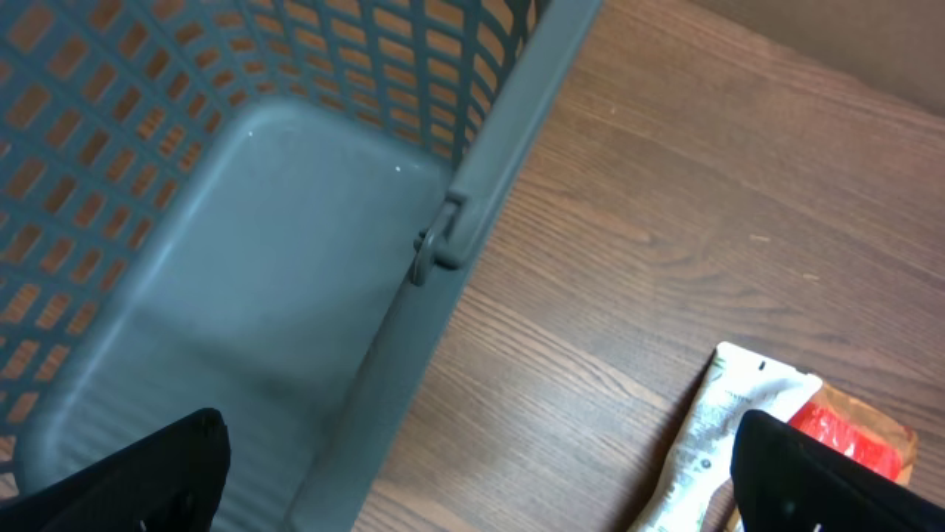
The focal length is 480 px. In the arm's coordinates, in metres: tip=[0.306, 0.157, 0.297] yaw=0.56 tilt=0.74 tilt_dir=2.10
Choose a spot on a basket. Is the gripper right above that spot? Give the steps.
Basket: at (263, 148)
Where the gripper would land: (463, 414)
Offset right in the image ≈ -0.179 m
Offset up in the image ≈ 0.221 m
Image right, in the arm's axes = (cos(yaw), sin(yaw)) = (cos(0.56), sin(0.56)) = (0.847, 0.531)
Image up, in the arm's axes = (-sin(yaw), cos(yaw)) = (-0.531, 0.847)
Move = offset right × image right + offset up × image up = -0.179 × (0.847, 0.531) + 0.221 × (-0.531, 0.847) = (-0.269, 0.092) m
New position = tip + move = (0.306, 0.157) + (-0.269, 0.092) = (0.037, 0.249) m
Length of the move = √((-0.269)² + 0.092²) = 0.284 m
Lined up (within 0.02 m)? 0.284 ≥ 0.02, so no
